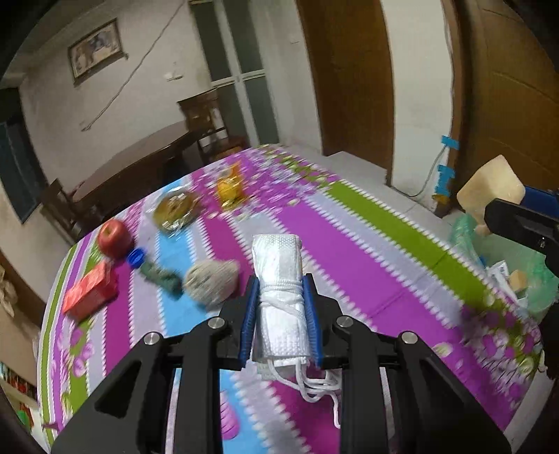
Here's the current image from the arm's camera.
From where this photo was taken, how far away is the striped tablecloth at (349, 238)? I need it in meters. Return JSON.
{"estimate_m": 0.269}
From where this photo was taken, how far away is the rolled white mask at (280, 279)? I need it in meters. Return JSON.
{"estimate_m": 0.115}
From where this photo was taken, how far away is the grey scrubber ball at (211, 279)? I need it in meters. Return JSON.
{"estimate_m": 0.213}
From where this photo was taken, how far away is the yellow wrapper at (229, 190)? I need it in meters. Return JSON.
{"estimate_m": 0.376}
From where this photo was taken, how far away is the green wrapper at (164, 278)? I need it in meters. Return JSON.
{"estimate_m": 0.247}
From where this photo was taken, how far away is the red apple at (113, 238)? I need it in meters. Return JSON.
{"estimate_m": 0.306}
